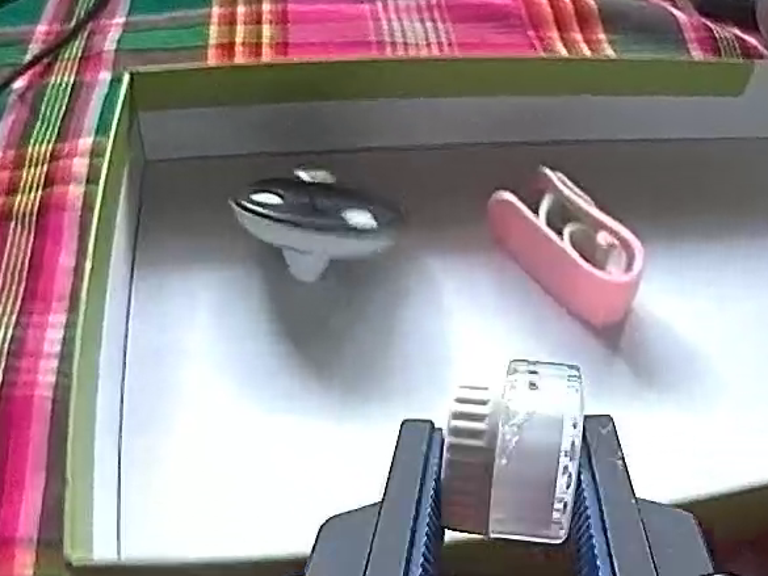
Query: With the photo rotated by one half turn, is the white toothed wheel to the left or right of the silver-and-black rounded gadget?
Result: left
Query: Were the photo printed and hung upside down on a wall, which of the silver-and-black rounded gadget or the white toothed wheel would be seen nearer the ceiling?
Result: the white toothed wheel
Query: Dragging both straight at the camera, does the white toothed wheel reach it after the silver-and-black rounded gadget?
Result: no
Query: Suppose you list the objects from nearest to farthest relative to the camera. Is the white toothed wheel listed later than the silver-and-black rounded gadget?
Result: no
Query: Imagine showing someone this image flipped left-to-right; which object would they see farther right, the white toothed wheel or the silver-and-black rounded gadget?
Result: the silver-and-black rounded gadget
